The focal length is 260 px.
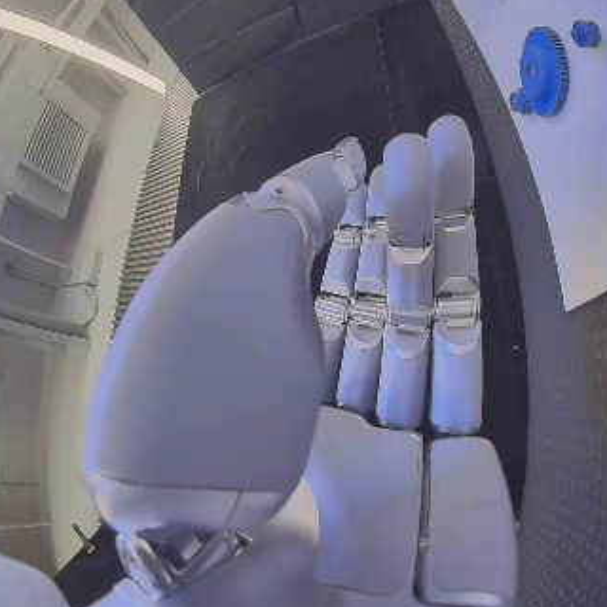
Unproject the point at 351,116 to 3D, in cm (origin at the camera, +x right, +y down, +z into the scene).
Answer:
(17.9, -52.1, 79.4)

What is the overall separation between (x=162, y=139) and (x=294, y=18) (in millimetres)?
995

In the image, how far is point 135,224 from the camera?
1.24m

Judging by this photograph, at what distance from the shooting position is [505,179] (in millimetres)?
250

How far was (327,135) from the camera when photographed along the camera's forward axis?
2.711 ft

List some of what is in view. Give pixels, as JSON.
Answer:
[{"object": "blue gear", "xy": [541, 69]}]

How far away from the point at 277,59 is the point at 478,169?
989 mm

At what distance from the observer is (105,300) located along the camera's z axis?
1219mm

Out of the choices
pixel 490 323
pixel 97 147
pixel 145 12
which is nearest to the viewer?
pixel 490 323

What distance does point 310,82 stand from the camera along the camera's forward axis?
89.3 centimetres

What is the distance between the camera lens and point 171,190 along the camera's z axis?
1153 millimetres

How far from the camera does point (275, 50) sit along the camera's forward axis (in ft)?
3.35

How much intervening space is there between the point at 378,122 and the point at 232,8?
830 mm

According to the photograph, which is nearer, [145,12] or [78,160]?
[145,12]

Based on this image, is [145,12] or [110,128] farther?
[110,128]

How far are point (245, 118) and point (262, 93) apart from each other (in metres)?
0.12

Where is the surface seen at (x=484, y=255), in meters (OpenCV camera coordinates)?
(0.504, -0.090, 0.609)

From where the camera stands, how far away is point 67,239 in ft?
4.92
